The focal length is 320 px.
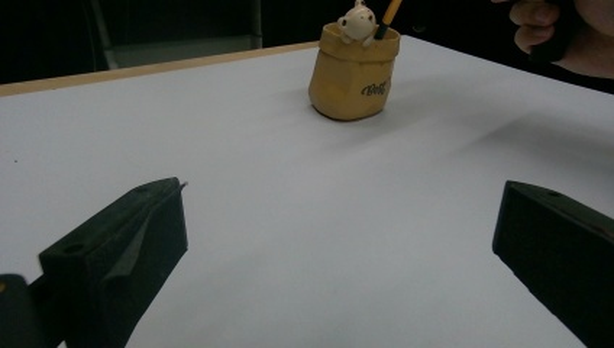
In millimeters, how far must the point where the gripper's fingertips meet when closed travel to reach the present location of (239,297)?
81

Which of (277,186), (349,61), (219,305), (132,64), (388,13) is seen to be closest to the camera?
(219,305)

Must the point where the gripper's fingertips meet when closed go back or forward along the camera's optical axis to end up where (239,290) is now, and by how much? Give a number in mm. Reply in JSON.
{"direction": "forward", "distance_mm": 46}

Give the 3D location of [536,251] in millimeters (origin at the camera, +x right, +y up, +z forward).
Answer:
(58, -20, 80)

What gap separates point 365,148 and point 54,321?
0.25 meters

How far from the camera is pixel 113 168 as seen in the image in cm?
23.1

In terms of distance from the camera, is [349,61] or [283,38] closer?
[349,61]

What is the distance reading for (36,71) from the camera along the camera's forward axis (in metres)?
1.33

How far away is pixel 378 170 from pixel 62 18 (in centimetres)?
163.6

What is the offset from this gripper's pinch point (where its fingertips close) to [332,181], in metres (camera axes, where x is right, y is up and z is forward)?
(0.009, 0.002, 0.124)

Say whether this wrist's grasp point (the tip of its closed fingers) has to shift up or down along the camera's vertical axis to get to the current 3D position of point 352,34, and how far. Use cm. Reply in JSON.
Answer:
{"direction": "up", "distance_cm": 12.5}

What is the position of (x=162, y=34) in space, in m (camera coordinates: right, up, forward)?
(-0.703, 0.683, 1.518)

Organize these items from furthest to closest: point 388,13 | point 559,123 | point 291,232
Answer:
1. point 559,123
2. point 388,13
3. point 291,232

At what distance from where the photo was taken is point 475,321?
15.6 cm

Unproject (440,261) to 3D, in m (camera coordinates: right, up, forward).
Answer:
(0.078, -0.051, 0.184)

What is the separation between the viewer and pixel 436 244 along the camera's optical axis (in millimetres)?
194

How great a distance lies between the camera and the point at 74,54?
1.37 m

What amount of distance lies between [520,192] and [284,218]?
0.463 ft

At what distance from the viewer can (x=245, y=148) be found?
265mm

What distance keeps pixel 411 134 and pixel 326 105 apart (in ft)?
0.29

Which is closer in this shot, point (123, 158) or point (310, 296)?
point (310, 296)

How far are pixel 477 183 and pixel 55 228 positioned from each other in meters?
0.29

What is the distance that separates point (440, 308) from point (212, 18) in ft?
5.81

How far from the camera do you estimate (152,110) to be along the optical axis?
30.8cm

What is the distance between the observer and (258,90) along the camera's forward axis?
1.202 ft

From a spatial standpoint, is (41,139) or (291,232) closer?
(291,232)

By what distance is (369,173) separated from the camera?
249mm
